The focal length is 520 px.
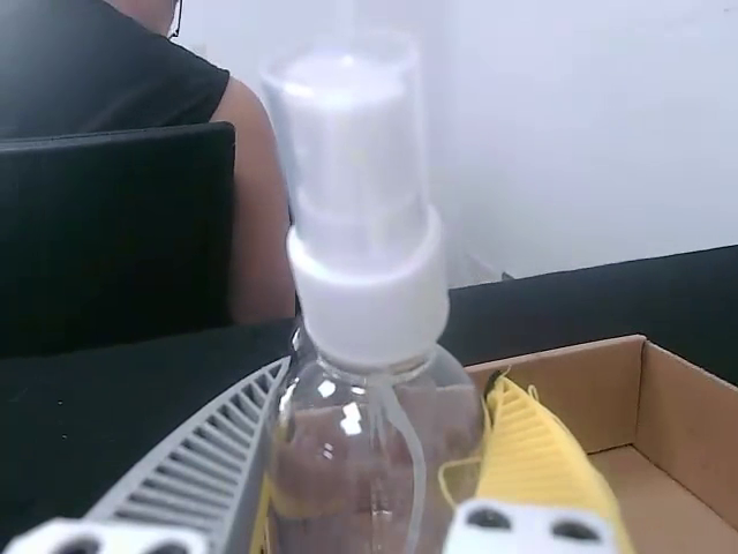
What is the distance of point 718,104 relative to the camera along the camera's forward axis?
0.842 metres

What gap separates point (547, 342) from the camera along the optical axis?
34.9 cm

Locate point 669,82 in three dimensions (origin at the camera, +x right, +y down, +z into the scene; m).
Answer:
(0.552, -0.329, 0.926)

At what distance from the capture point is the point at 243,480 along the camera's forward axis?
0.292 ft

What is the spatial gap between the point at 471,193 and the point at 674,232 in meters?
0.771

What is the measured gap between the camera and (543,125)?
1286 millimetres

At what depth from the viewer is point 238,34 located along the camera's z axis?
75.96 inches

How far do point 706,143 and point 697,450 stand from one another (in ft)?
2.847

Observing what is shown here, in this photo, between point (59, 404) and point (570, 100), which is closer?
point (59, 404)

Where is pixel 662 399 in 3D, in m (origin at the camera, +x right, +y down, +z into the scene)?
(0.118, 0.050, 0.203)

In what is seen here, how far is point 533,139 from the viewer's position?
1337mm

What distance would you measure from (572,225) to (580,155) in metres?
0.164

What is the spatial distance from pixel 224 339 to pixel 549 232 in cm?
111.9

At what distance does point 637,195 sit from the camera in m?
1.034

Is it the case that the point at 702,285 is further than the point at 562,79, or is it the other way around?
the point at 562,79

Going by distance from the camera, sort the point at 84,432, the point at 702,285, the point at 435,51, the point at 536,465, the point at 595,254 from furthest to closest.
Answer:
the point at 435,51 → the point at 595,254 → the point at 702,285 → the point at 84,432 → the point at 536,465

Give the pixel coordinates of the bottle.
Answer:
(346,462)

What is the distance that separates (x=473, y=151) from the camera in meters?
1.624
